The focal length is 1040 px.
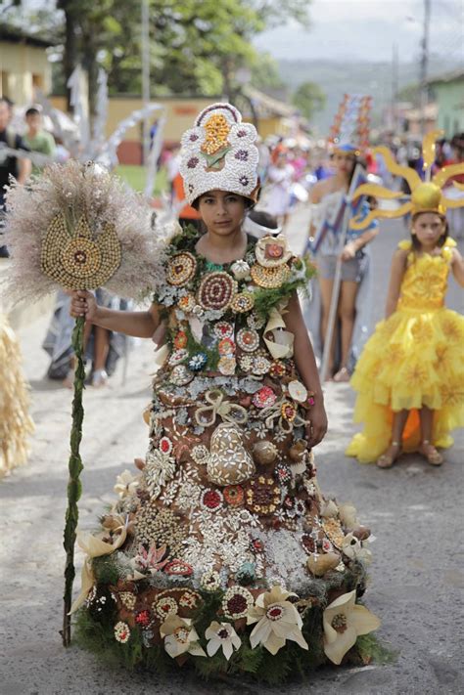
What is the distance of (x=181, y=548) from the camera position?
3.73 meters

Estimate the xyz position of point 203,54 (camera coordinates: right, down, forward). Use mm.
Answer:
(-1284, -13054, 46125)

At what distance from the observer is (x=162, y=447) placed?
393 cm

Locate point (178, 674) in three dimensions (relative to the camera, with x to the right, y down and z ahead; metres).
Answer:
(-0.20, 1.20, 3.81)

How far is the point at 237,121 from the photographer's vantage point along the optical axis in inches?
157

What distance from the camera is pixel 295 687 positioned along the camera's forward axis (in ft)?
12.2

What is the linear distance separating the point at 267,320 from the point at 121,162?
52.9m

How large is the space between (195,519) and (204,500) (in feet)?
0.25

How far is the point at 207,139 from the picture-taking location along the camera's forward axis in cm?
394

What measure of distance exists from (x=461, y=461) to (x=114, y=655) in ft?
11.7

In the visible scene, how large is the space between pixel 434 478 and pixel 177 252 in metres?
2.98

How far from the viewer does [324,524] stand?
4.04 m

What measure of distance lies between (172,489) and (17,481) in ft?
8.88

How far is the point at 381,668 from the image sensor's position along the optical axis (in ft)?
12.8

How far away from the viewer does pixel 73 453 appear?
12.8 feet

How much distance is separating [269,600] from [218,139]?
171 cm

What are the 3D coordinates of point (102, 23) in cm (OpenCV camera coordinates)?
(-497, -1242, 3978)

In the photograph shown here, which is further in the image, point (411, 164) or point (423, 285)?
point (411, 164)

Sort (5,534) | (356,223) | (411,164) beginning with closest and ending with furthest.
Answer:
(5,534) → (356,223) → (411,164)

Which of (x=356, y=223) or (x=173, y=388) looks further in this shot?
(x=356, y=223)

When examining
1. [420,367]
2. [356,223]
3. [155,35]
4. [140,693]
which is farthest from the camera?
[155,35]

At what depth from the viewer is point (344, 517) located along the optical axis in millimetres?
4234

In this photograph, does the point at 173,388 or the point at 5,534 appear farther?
the point at 5,534
